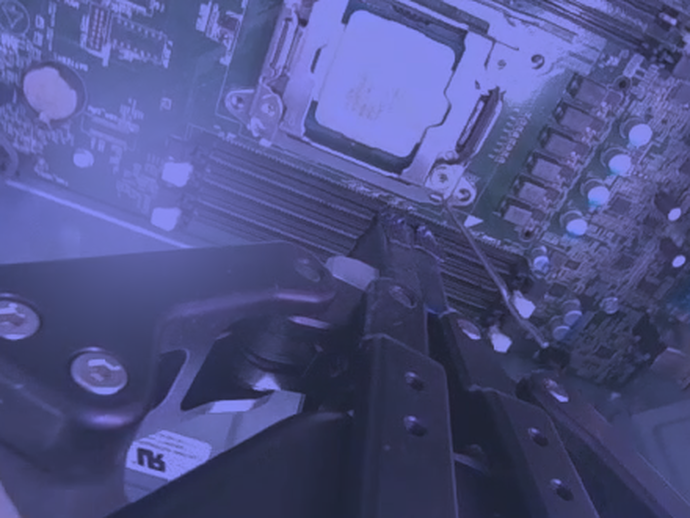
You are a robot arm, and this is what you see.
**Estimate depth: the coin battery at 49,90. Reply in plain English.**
I'd estimate 23.4 centimetres.

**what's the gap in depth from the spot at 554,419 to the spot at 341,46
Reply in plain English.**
10.8 centimetres behind.

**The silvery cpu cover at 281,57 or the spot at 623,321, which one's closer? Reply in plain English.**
the silvery cpu cover at 281,57

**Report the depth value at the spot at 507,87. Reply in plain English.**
Approximately 22.3 centimetres.

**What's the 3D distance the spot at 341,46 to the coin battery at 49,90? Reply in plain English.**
They're about 11.0 centimetres apart.

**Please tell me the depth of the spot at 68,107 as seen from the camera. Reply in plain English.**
The camera is 23.7 centimetres from the spot at 68,107.

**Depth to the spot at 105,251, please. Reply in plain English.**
That's 24.3 centimetres.

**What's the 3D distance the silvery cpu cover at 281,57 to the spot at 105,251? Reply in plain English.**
I'd say 10.0 centimetres.

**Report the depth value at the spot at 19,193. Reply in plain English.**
Around 25.0 centimetres.

